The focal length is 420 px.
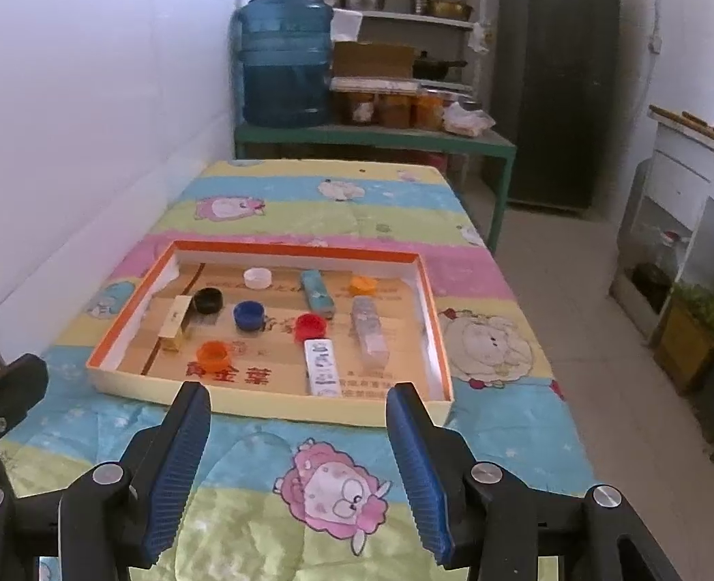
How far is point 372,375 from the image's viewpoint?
1.192ft

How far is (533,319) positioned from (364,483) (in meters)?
1.234

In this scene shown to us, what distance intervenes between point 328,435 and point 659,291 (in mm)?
1500

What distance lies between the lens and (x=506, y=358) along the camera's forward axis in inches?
15.61

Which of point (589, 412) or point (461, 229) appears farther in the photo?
point (589, 412)

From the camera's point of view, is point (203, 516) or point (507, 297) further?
point (507, 297)

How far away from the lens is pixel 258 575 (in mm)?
209

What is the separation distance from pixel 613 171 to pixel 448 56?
3.760 ft

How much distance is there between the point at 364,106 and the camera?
44.08 inches

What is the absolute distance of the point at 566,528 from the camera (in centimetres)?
6.8

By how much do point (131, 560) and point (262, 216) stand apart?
592 mm

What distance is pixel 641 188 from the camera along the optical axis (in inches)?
55.07

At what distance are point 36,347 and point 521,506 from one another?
433 millimetres

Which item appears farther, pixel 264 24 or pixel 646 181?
pixel 646 181

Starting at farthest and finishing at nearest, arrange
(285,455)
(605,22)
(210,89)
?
(605,22), (210,89), (285,455)

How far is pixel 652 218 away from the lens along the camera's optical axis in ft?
4.139

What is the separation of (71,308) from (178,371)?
173mm

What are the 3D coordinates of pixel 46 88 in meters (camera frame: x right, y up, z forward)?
(-0.302, 0.203, 0.297)

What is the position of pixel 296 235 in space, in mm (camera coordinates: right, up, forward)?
(-82, 75, 572)

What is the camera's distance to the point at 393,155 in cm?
152.8

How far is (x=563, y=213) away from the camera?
85.91 inches

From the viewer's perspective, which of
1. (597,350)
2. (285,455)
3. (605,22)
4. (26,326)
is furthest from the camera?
(605,22)

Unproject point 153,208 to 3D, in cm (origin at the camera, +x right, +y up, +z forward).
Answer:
(-31.8, 13.0, 60.0)
